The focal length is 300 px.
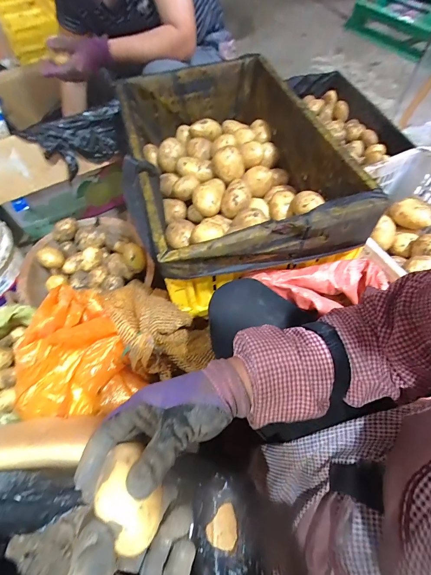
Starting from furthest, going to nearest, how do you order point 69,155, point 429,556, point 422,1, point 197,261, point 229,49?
point 422,1 → point 229,49 → point 69,155 → point 197,261 → point 429,556

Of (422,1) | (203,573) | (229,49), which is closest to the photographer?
(203,573)

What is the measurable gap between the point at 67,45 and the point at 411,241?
38.80 inches

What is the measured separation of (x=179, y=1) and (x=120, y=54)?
9.05 inches

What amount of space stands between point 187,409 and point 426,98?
4.016ft

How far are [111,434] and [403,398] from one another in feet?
0.950

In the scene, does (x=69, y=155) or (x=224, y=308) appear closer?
(x=224, y=308)

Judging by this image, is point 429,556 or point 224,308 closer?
point 429,556

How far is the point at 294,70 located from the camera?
1.639m

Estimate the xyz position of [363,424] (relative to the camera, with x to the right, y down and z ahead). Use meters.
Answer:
(0.184, 0.170, 0.369)

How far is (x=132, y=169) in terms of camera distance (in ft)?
1.775

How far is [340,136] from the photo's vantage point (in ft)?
3.317

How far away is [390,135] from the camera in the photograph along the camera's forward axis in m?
1.041

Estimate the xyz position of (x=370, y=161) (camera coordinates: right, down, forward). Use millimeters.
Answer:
(494, -400, 944)

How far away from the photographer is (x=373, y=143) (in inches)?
38.96

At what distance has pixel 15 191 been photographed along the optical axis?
2.695 ft

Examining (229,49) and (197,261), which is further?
(229,49)

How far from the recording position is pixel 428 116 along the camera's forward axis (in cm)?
101.5

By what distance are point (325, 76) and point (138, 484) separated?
4.235 feet

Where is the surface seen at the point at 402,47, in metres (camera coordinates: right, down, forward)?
(0.934, -1.198, 1.484)

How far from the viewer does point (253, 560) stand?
1.203 ft

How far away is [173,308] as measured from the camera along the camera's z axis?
54.7 centimetres

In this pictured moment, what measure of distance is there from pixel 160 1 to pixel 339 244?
0.784 metres
